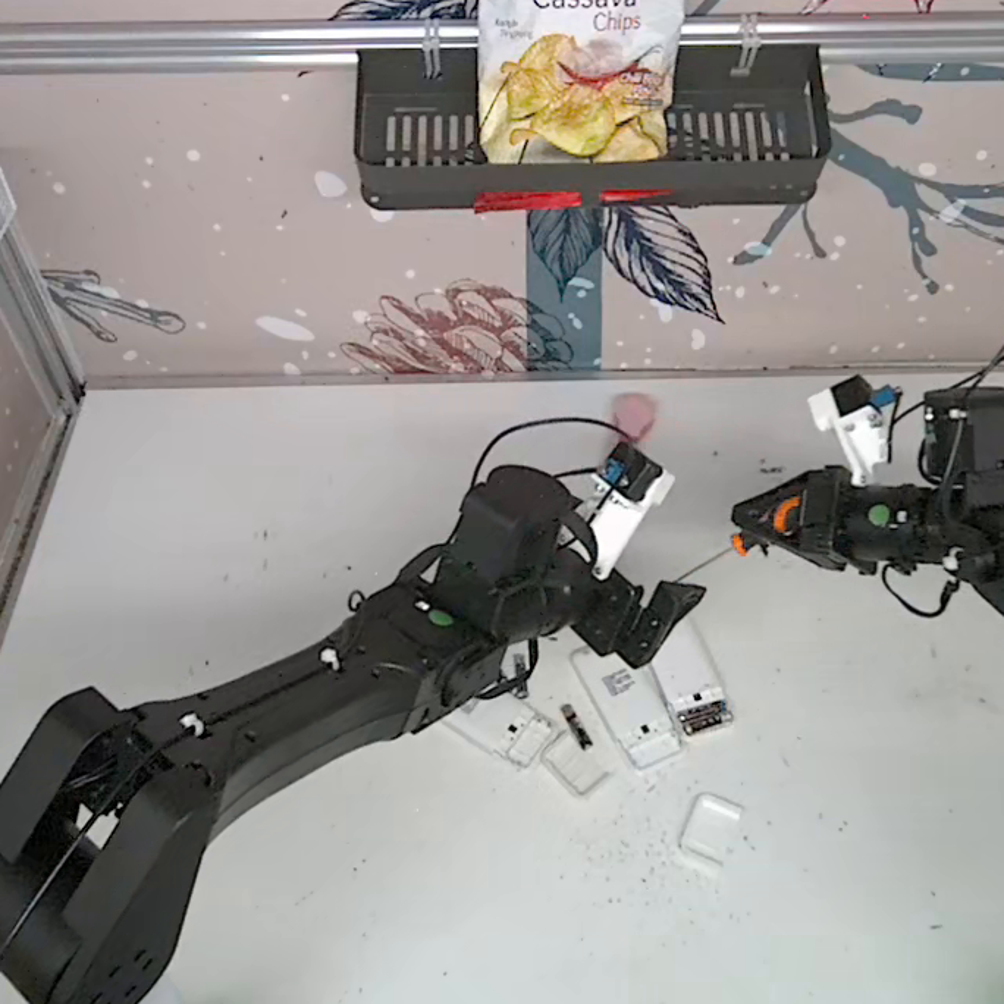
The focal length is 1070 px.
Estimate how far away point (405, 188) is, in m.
0.938
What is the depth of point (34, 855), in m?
0.477
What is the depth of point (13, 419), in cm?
119.3
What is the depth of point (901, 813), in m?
0.902
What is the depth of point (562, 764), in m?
0.931
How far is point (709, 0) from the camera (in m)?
0.961
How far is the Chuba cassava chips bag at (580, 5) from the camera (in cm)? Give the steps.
Edge pixels: (477, 1), (684, 9)
Actual size ≈ 16.9 cm
Apparent size = √((684 - 477)² + (9 - 1)²) = 207 px
Depth = focal length × actual size / apparent size = 1070 × 16.9 / 207 = 87.4 cm
